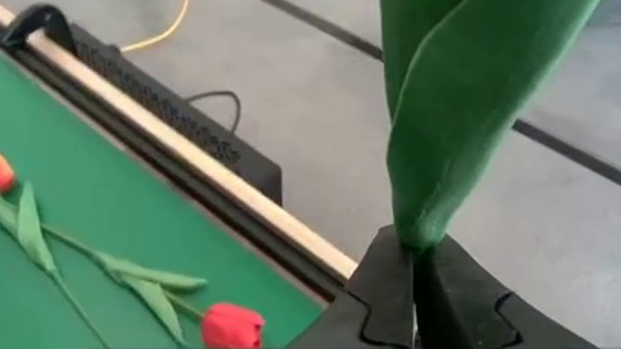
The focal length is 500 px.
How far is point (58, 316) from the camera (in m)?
0.375
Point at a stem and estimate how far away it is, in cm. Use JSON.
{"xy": [58, 280], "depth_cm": 39.1}
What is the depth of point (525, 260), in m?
1.486
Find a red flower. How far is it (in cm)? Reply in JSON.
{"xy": [231, 325], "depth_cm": 35.7}
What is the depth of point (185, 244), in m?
0.429
